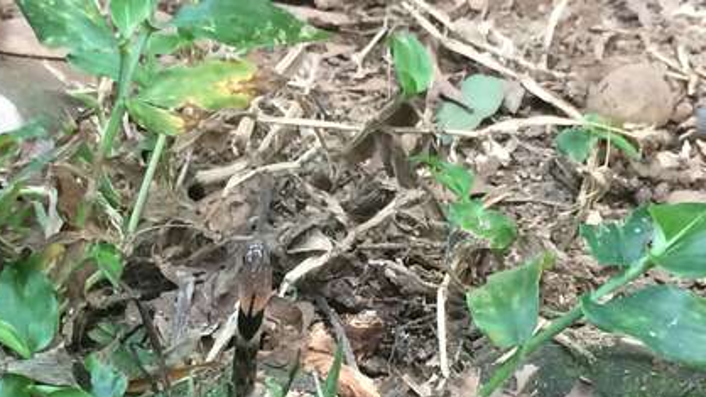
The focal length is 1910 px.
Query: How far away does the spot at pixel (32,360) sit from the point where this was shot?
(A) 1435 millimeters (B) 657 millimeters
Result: (B) 657 millimeters
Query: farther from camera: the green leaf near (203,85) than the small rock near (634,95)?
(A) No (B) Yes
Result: (A) No
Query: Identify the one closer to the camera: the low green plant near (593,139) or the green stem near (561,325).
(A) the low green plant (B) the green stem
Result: (B) the green stem
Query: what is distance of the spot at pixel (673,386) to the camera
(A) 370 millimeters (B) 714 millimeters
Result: (B) 714 millimeters
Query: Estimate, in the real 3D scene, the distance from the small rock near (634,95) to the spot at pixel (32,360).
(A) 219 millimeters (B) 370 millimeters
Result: (B) 370 millimeters
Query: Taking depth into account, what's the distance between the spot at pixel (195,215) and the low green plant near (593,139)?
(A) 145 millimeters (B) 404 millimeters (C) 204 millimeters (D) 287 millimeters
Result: (C) 204 millimeters
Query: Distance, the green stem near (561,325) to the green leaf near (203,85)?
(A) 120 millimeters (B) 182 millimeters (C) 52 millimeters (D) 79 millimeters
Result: (B) 182 millimeters
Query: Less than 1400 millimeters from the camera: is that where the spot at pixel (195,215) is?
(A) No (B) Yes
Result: (B) Yes
